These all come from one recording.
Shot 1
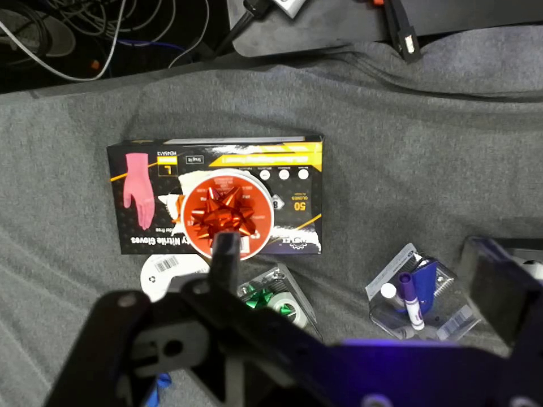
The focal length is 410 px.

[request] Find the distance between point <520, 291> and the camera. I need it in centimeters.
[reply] around 12.4 centimeters
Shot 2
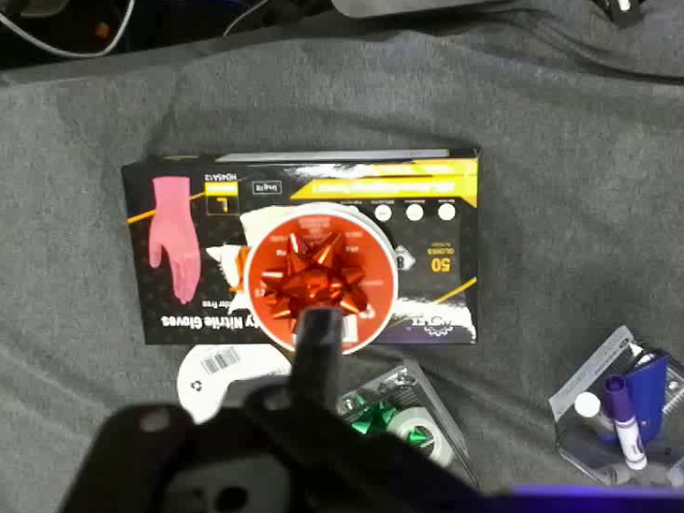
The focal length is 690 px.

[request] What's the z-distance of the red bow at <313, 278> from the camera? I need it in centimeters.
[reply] around 43.1 centimeters
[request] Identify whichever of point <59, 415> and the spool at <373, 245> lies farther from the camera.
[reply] point <59, 415>
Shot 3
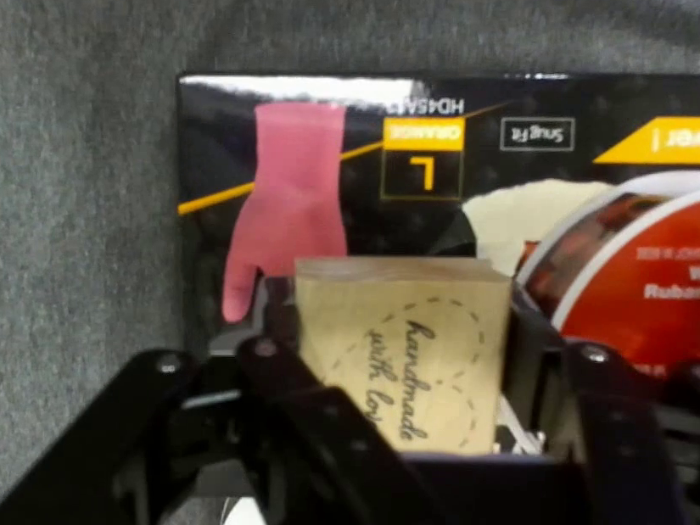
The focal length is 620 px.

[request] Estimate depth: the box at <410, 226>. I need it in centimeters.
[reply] around 17.6 centimeters
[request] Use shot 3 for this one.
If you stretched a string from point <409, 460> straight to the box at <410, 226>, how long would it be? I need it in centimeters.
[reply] around 8.6 centimeters
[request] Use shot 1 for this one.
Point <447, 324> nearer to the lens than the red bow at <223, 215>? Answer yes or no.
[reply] no
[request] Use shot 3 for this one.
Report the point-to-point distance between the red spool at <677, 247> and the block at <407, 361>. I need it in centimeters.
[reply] around 6.6 centimeters
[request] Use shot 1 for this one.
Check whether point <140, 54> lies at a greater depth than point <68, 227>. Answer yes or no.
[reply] yes
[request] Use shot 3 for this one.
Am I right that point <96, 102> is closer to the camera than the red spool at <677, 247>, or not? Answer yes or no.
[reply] no
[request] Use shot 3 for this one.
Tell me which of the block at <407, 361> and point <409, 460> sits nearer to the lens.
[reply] point <409, 460>
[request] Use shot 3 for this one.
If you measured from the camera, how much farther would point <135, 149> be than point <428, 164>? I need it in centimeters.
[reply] around 4.7 centimeters
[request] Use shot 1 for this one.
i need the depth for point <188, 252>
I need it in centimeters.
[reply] around 48.9 centimeters
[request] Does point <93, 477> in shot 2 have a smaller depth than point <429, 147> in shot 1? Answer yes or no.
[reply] yes
